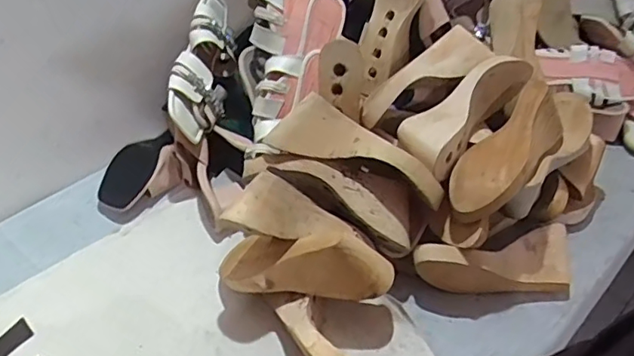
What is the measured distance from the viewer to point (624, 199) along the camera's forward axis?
85.5cm

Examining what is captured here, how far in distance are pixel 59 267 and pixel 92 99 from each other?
0.900ft

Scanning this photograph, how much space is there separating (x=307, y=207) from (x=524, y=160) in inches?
10.56

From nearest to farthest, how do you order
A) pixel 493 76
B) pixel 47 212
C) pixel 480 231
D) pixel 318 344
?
1. pixel 318 344
2. pixel 480 231
3. pixel 493 76
4. pixel 47 212

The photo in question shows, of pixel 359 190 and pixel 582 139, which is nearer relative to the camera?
pixel 359 190

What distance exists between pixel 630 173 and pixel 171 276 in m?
0.703

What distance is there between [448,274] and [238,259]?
0.866 feet

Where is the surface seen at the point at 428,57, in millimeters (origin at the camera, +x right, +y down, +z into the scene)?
(146, -158, 742)

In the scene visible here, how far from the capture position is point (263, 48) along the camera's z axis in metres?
0.792

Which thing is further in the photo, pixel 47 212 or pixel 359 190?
pixel 47 212

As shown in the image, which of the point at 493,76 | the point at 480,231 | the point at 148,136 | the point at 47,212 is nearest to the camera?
the point at 480,231

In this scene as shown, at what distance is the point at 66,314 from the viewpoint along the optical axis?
719mm

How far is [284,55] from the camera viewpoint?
78.8cm

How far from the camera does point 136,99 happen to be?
36.09 inches

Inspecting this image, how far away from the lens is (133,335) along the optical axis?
2.307 feet

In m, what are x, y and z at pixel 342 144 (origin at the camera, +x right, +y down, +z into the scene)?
(0.031, -0.041, 0.688)

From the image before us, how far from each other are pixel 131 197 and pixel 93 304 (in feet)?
0.588

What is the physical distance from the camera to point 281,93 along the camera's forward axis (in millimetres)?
776

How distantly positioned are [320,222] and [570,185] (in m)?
0.370

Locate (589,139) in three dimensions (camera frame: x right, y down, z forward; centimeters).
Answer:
(38.5, -5.5, 79.8)

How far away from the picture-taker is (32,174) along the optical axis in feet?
2.897

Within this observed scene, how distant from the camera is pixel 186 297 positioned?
0.741 metres
